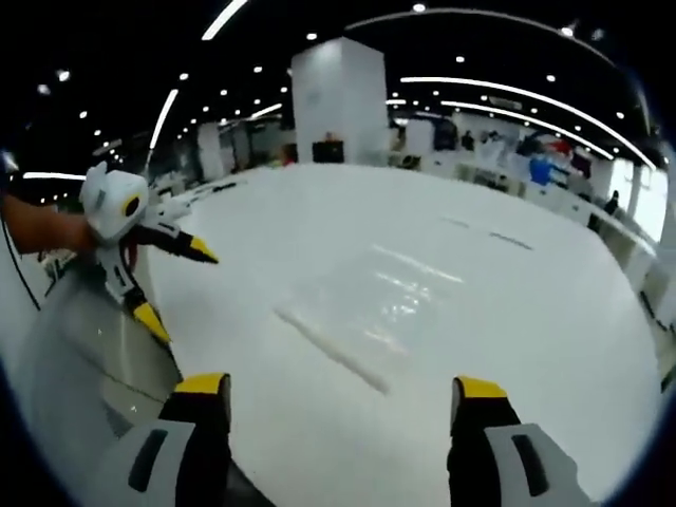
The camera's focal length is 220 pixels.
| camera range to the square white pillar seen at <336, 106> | 215.8 cm |
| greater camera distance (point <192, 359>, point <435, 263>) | point <435, 263> |
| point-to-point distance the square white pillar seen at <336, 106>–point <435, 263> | 267.0 cm |
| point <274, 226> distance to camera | 49.4 cm |
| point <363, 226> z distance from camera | 46.3 cm |
